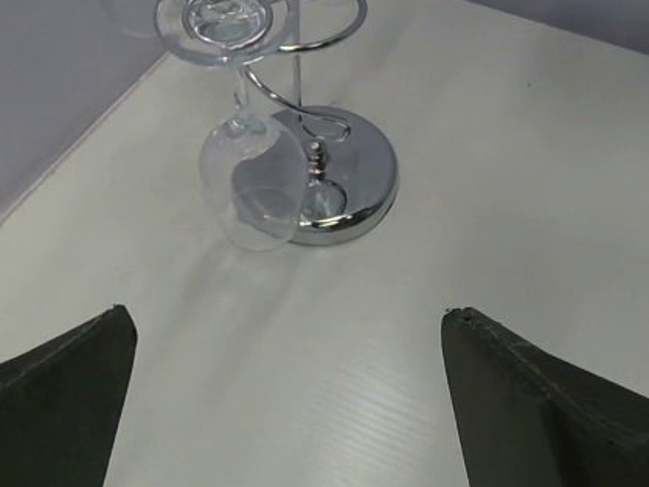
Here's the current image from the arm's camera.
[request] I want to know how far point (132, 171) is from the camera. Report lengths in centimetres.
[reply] 54.5
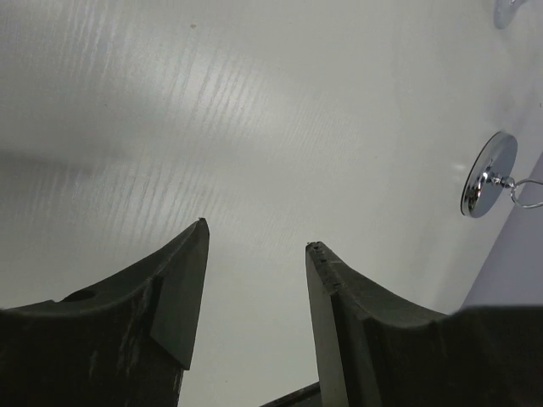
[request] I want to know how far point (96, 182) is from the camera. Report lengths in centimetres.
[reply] 16.3
